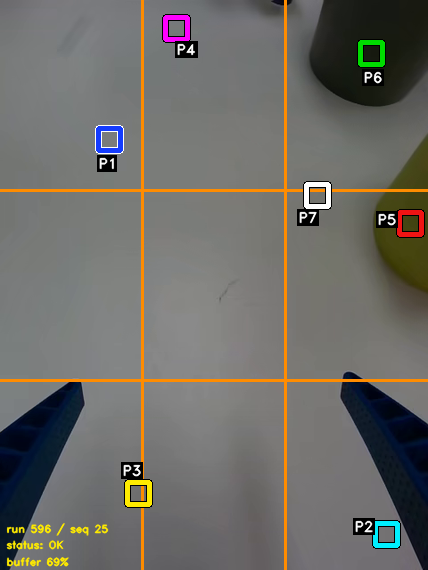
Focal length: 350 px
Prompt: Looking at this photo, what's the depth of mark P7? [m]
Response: 0.423 m.

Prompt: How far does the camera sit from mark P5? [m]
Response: 0.344 m.

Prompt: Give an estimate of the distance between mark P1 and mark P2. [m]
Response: 0.488 m.

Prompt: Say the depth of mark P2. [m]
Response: 0.296 m.

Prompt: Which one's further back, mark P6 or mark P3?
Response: Mark P6.

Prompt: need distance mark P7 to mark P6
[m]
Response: 0.192 m.

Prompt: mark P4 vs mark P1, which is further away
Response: Mark P4.

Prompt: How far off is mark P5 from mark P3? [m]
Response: 0.350 m.

